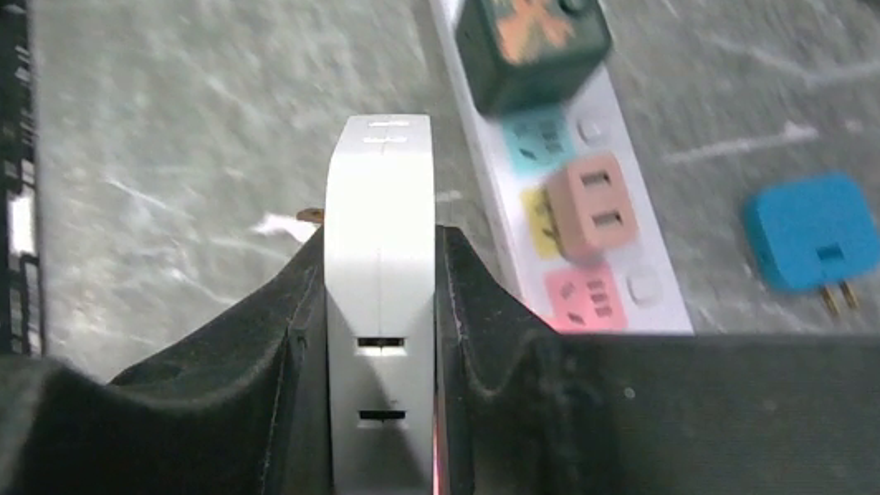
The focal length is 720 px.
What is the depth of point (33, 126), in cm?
37.2
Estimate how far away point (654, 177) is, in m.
0.401
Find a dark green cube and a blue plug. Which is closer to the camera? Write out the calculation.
Dark green cube: pixel (535, 32), depth ≈ 31.9 cm
Blue plug: pixel (806, 221), depth ≈ 38.6 cm
Compare the depths: 31.9 < 38.6
Answer: dark green cube
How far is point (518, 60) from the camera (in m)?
0.315
